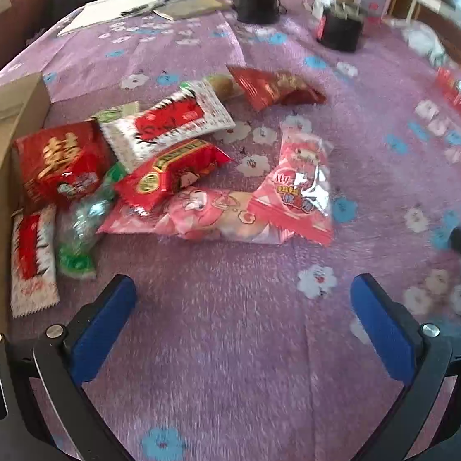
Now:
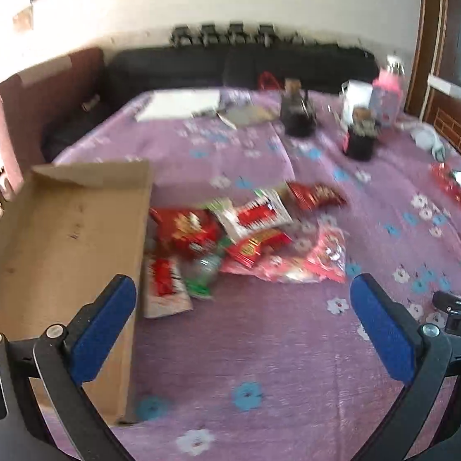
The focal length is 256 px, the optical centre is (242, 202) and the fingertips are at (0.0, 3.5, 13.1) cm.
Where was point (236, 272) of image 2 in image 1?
[120, 229]
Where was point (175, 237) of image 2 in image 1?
[40, 175]
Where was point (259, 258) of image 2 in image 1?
[166, 197]
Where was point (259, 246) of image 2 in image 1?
[165, 173]
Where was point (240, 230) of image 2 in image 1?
[139, 149]
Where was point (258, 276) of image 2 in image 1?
[163, 234]
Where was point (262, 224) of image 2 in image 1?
[177, 133]
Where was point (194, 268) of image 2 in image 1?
[69, 225]
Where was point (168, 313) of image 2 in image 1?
[32, 309]
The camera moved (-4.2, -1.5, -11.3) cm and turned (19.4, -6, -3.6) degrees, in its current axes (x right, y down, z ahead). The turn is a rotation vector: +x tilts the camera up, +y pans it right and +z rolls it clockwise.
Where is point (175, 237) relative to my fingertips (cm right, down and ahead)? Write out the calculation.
Match in image 1: (40, 175)
Lens distortion: too large to triangulate
Estimated depth ≈ 24.0 cm
Right of the camera ≈ -6.5 cm
Down from the camera ≈ 3.4 cm
From the fingertips = (right, down, depth) − fingertips = (-6.5, 3.4, 24.0) − (0.0, 3.5, 13.1) = (-6.5, -0.1, 10.9) cm
Would closing now pinch that exact spot? no
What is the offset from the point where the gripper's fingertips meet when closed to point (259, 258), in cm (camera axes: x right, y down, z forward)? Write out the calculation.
Match in image 1: (166, 197)
Lens distortion: small
Corrected for the turn = (166, 197) rotated by (-19.4, 6, 3.6) degrees = (189, 281)
Shift in x = 189 − 259 = -70 px
Pixels from centre = 189 − 242 = -53 px
Depth = (focal length × move right − pixels from centre × move ahead) ÷ shift = (256 × (-4.2) − (-53) × (-11.3)) ÷ (-70) = (-1075.2 − 598.9) ÷ (-70) = -1674.1 ÷ (-70) = 23.9 cm
Right of the camera = (x − centre x) × depth ÷ focal length = (259 − 242) × 23.9 ÷ 256 = 1.6 cm
Down from the camera = (y − centre y) × depth ÷ focal length = (258 − 202) × 23.9 ÷ 256 = 5.2 cm
From the fingertips = (right, down, depth) − fingertips = (1.6, 5.2, 23.9) − (0.0, 3.5, 13.1) = (1.6, 1.7, 10.8) cm
Would closing now pinch that exact spot? no
